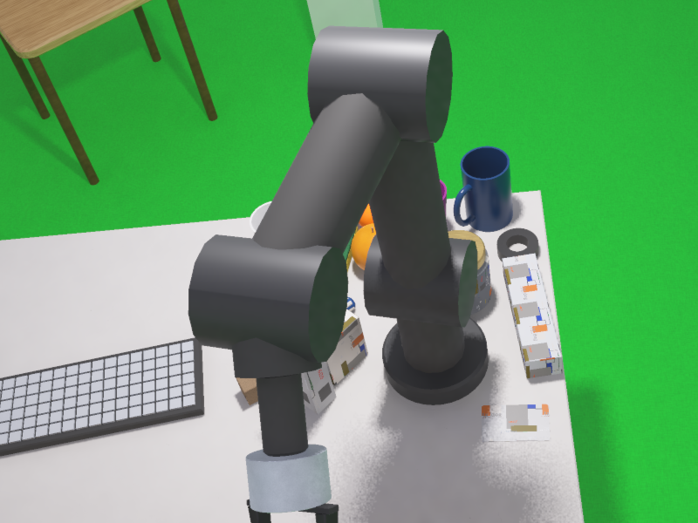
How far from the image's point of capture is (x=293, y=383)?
927mm

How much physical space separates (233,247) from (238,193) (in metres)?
1.736

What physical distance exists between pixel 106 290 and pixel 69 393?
8.00 inches

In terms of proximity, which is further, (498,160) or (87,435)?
(498,160)

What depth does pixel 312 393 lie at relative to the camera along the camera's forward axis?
1.313 meters

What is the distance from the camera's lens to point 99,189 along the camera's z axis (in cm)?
274.1

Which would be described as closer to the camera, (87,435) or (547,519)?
(547,519)

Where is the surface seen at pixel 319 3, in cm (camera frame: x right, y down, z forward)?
(-7.7, -67.8, 264.0)

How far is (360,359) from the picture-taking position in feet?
4.566

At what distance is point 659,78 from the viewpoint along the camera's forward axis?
2.662 meters

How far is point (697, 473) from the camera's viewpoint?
190.8cm

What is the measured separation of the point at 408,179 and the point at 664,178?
1.551m

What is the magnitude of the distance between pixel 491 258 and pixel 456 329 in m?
0.231

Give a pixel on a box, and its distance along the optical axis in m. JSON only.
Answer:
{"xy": [531, 316], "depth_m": 1.348}

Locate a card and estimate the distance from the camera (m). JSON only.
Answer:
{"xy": [515, 423], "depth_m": 1.288}

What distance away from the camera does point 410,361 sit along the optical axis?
52.15 inches

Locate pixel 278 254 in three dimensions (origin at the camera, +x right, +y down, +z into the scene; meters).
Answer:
(-0.063, -0.006, 0.904)

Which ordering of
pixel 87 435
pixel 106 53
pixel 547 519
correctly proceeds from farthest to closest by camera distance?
pixel 106 53 → pixel 87 435 → pixel 547 519

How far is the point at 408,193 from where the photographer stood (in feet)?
3.479
